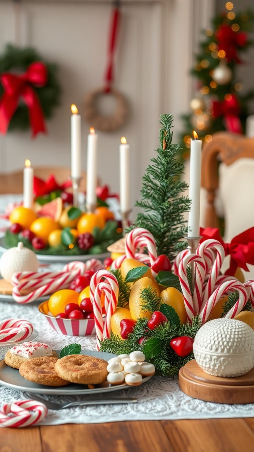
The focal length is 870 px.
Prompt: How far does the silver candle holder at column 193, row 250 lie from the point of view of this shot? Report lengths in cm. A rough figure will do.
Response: 150

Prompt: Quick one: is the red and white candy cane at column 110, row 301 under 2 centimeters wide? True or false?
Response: False.

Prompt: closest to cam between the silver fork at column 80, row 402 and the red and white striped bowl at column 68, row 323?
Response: silver fork

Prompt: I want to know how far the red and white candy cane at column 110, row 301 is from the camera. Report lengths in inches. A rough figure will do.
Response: 57

